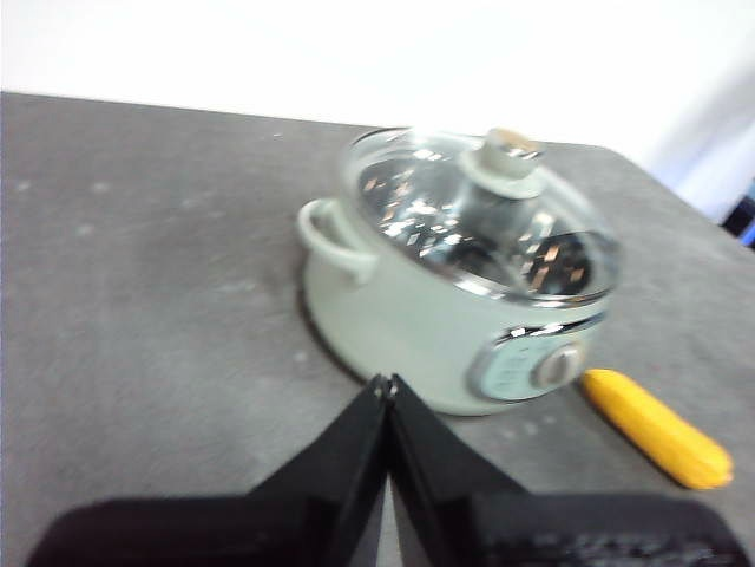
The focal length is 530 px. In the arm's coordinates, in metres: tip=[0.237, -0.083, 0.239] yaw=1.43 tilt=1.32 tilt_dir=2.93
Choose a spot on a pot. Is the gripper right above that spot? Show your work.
Pot: at (420, 295)
Going straight down, the gripper lands: below the picture
Gap right in the picture ≈ 0.052 m
Gap up in the picture ≈ 0.188 m
Picture right, in the arm's axes = (cos(yaw), sin(yaw)) = (cos(1.43), sin(1.43)) = (0.140, 0.990)
Picture up, in the arm's axes = (-sin(yaw), cos(yaw)) = (-0.990, 0.140)
Move = gap right × picture right + gap up × picture up = 0.052 × (0.140, 0.990) + 0.188 × (-0.990, 0.140) = (-0.179, 0.078) m
Target = tip + move = (0.237, -0.083) + (-0.179, 0.078) = (0.058, -0.005) m
Distance to move = √((-0.179)² + 0.078²) = 0.195 m
Lined up (within 0.02 m)? 0.195 ≥ 0.02, so no
